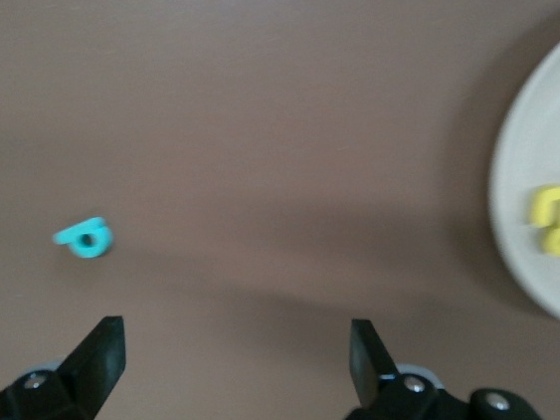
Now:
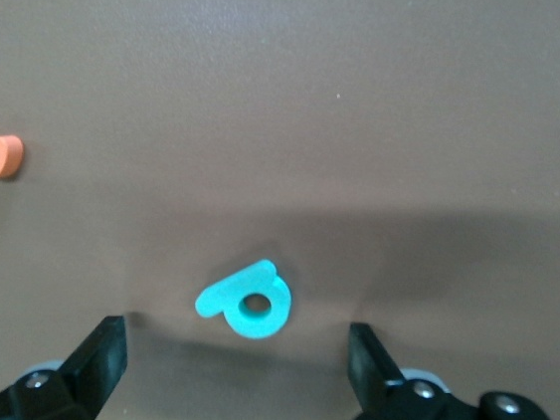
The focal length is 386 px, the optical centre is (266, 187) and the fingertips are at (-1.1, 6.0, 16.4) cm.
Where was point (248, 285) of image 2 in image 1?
[84, 230]
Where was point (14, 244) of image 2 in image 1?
out of view
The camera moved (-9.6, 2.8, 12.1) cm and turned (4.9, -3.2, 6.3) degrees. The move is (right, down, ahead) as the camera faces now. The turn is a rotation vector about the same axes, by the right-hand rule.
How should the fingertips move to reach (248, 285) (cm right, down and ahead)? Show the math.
Same point in image 1: (84, 230)
Lens distortion: small
Without the rotation = (84, 230) rotated by (-4.9, 3.2, -6.3) degrees = (115, 281)
Disparity in x = 115 - 248 = -133 px
Pixels from centre = 115 - 266 = -151 px
Depth = (focal length * move right - pixels from centre * move ahead) / disparity = (386 * (-9.6) - (-151) * 12.1) / (-133) = (-3705.6 - (-1827.1)) / (-133) = -1878.5 / (-133) = 14.1 cm
Right of the camera = (x - centre x) * depth / focal length = (248 - 266) * 14.1 / 386 = -0.7 cm
Down from the camera = (y - centre y) * depth / focal length = (285 - 187) * 14.1 / 386 = 3.6 cm
From the fingertips = (right, down, depth) - fingertips = (-0.7, 3.6, 14.1) - (-1.1, 6.0, 16.4) = (0.4, -2.4, -2.3) cm
Between the fingers? no
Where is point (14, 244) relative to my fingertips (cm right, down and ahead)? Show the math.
Same point in image 1: out of view, so can't triangulate
Depth ~ 15.4 cm
Right of the camera = (x - centre x) * depth / focal length = (14 - 266) * 15.4 / 386 = -10.1 cm
Down from the camera = (y - centre y) * depth / focal length = (244 - 187) * 15.4 / 386 = 2.3 cm
From the fingertips = (right, down, depth) - fingertips = (-10.1, 2.3, 15.4) - (-1.1, 6.0, 16.4) = (-9.0, -3.7, -1.0) cm
Between the fingers? no
